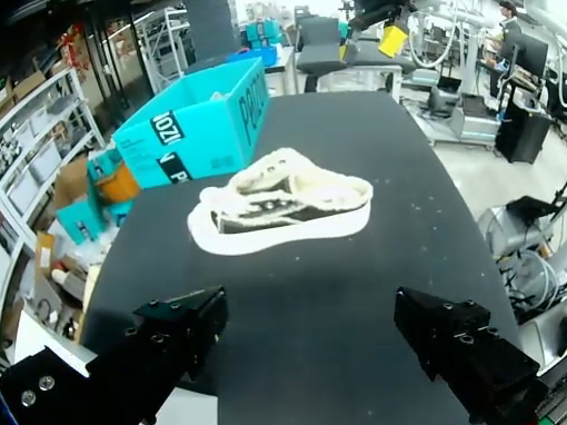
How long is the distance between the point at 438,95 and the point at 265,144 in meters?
2.160

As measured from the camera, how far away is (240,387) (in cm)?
20.6

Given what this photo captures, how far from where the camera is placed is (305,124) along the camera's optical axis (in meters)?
0.560

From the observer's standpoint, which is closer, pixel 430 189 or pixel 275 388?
pixel 275 388

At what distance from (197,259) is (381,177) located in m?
0.335

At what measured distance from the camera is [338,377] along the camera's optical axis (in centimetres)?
19.8

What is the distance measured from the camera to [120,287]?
322 millimetres

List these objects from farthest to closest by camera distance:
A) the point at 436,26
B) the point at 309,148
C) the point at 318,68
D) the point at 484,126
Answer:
the point at 436,26
the point at 484,126
the point at 318,68
the point at 309,148

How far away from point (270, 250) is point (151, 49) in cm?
437.1

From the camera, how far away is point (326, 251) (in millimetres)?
308

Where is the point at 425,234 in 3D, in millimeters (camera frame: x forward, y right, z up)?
(292, 201, -32)

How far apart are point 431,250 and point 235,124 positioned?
0.375 m

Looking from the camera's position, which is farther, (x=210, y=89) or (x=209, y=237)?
(x=210, y=89)

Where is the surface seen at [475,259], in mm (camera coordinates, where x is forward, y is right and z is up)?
(244, 266, -69)

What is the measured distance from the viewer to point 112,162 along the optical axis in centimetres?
122.5

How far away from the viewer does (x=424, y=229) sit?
298 millimetres

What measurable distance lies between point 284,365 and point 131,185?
164.6 centimetres

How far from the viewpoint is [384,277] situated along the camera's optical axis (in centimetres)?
26.5

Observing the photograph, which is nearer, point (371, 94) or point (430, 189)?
point (430, 189)

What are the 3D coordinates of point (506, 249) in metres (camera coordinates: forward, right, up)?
(0.646, 0.928, -0.165)

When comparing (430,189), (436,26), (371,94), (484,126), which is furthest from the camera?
(436,26)

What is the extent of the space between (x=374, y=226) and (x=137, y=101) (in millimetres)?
3906

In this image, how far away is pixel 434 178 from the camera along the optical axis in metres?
0.362
